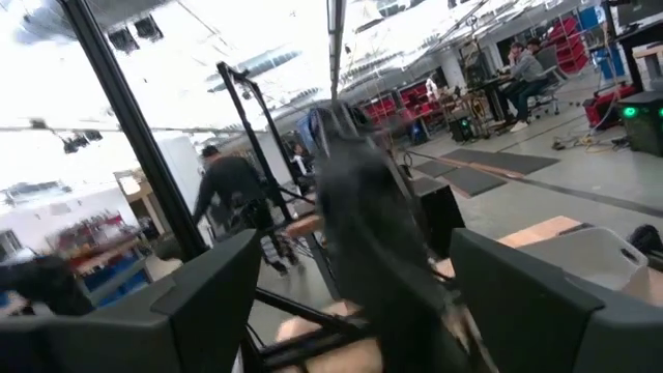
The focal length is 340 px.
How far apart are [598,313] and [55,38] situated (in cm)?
315.2

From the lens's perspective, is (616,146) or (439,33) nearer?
(616,146)

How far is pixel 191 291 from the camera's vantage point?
0.063 m

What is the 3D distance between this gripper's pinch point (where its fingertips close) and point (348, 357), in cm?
59.1

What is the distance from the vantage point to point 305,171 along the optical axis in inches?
131.22

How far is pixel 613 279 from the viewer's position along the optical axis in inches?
19.92

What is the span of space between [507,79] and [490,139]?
92.9 cm

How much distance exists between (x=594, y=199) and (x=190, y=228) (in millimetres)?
2839

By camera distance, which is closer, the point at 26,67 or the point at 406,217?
the point at 406,217

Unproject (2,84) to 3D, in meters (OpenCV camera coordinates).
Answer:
(-2.574, -0.773, 2.597)

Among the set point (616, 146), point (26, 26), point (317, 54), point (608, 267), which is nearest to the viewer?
point (608, 267)

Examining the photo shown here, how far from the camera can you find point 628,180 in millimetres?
2481

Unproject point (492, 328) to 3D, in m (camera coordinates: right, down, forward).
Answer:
(0.041, 0.037, 0.084)

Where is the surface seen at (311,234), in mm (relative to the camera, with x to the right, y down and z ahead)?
(-108, 300, 1940)

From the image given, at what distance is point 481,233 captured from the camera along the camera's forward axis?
103.15 inches

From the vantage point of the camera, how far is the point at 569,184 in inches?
110.33

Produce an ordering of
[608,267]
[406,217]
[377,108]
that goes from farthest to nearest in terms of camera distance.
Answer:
1. [377,108]
2. [608,267]
3. [406,217]

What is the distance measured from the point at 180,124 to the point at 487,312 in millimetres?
4933

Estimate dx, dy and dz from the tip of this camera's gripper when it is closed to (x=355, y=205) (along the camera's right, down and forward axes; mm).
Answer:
(6, -4, 108)

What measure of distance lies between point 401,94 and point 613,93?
105.12 inches

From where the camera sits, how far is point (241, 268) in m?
0.084

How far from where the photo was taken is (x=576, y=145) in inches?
141.19

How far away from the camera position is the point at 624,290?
1.389ft

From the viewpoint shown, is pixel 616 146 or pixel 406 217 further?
pixel 616 146

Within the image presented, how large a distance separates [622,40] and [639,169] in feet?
4.889

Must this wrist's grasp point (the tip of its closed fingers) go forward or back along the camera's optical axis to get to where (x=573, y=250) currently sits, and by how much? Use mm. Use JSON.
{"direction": "forward", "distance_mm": 432}

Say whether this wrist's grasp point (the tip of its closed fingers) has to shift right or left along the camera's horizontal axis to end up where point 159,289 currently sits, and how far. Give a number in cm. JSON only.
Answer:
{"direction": "left", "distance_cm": 4.3}
